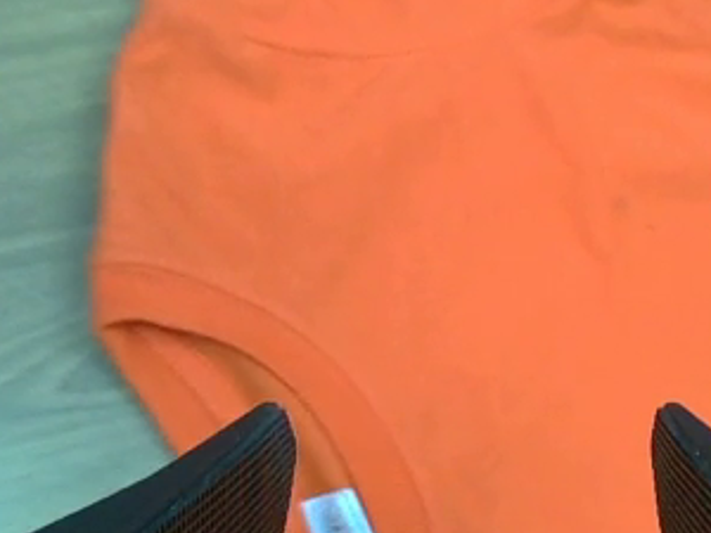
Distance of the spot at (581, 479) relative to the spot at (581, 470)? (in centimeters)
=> 0.4 cm
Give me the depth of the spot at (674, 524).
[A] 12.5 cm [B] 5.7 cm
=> [A] 12.5 cm
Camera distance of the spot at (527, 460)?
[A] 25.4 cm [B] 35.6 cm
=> [B] 35.6 cm
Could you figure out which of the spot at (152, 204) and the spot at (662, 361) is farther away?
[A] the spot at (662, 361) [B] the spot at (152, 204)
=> [A] the spot at (662, 361)
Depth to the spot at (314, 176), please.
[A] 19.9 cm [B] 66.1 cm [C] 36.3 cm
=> [C] 36.3 cm
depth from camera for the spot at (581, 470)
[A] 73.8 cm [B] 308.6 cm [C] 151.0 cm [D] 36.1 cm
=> [D] 36.1 cm
